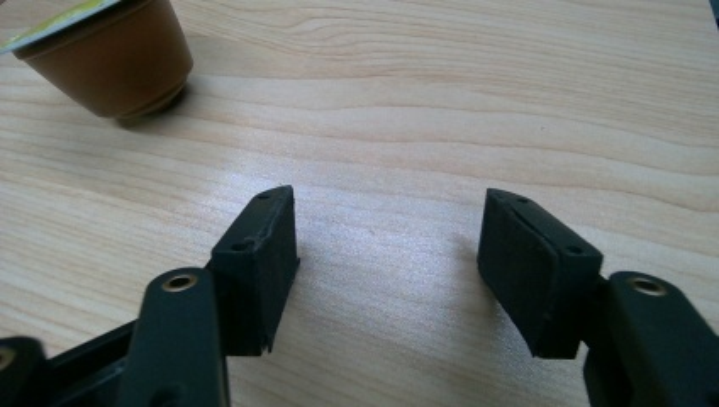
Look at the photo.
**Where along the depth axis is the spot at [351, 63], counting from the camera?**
about 5.9 inches

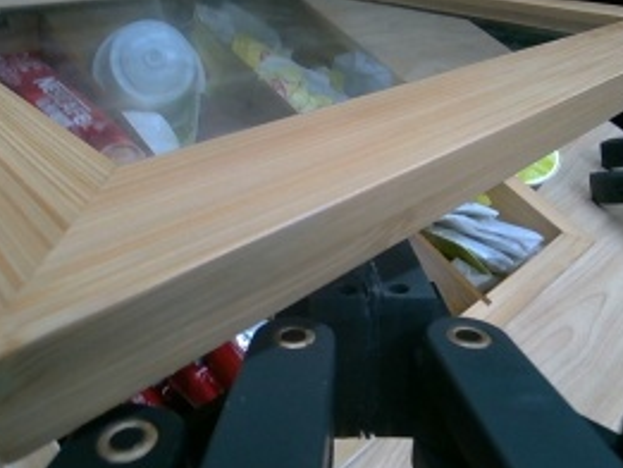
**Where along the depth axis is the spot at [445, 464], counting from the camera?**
about 2.8 inches

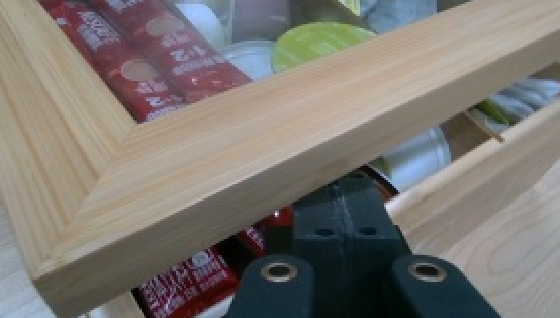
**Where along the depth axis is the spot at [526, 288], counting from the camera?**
about 8.2 inches

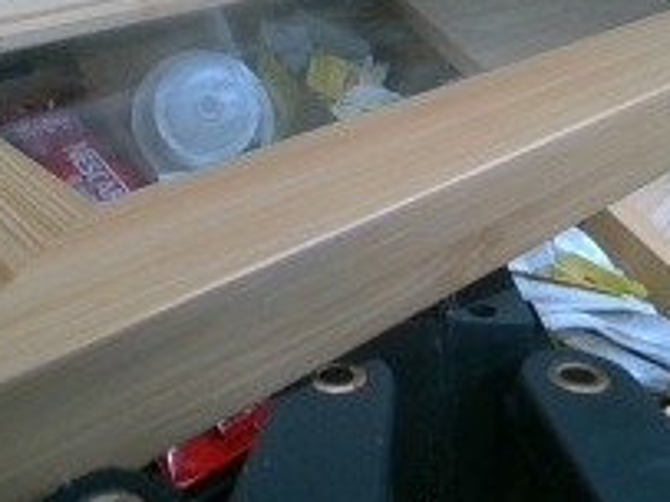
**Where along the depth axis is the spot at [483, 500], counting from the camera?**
about 3.3 inches

